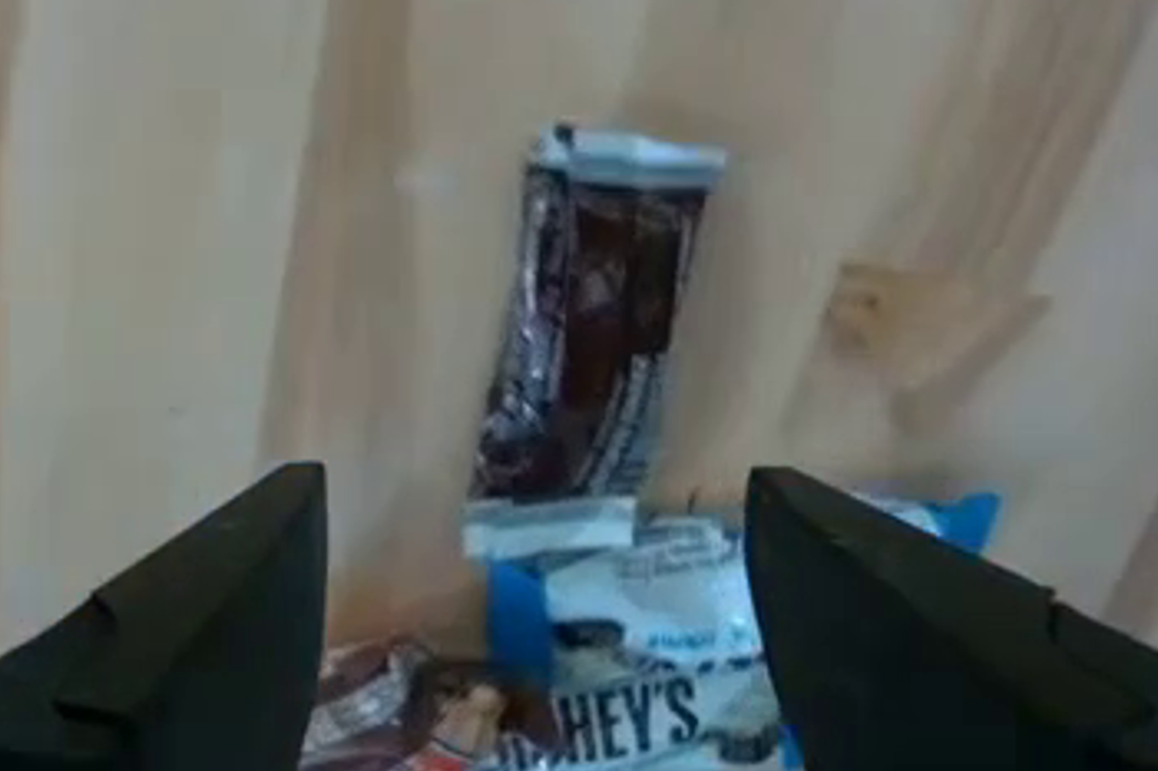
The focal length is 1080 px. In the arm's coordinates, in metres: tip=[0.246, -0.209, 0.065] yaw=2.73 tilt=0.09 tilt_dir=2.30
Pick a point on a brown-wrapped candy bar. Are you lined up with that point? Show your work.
Brown-wrapped candy bar: pixel (583, 322)
Where the gripper would land: (470, 278)
Offset right in the picture ~ 0.017 m
Offset up in the picture ~ -0.004 m
Picture right, in the arm's axes = (cos(yaw), sin(yaw)) = (cos(2.73), sin(2.73)) = (-0.916, 0.400)
Picture up, in the arm's axes = (-sin(yaw), cos(yaw)) = (-0.400, -0.916)
Move = offset right * picture right + offset up * picture up = 0.017 * (-0.916, 0.400) + (-0.004) * (-0.400, -0.916) = (-0.014, 0.010) m
Goal = tip + move = (0.246, -0.209) + (-0.014, 0.010) = (0.232, -0.199) m
Distance to move = sqrt((-0.014)**2 + 0.010**2) = 0.017 m
Lined up (within 0.02 m)? 0.017 < 0.02, so yes
